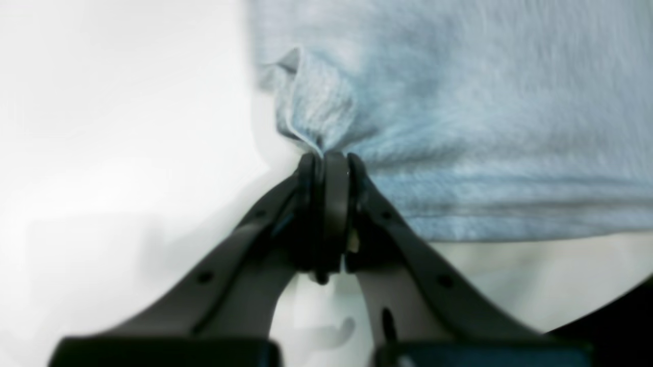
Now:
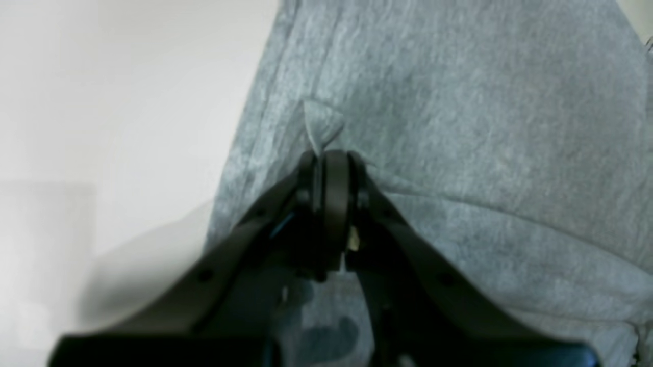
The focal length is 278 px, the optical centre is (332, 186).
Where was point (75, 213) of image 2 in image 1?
out of view
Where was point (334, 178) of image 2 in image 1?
moved
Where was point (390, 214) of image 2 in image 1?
on the gripper
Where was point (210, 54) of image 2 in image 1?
out of view
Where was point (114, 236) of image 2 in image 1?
out of view
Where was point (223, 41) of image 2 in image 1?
out of view
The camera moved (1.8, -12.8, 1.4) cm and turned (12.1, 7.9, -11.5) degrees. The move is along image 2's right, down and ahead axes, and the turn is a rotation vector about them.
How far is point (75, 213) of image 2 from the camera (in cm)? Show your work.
In image 1: out of view, so can't triangulate
Depth: about 9.9 cm
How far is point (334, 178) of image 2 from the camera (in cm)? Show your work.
In image 1: it moved, so can't triangulate
Depth: about 9.7 cm
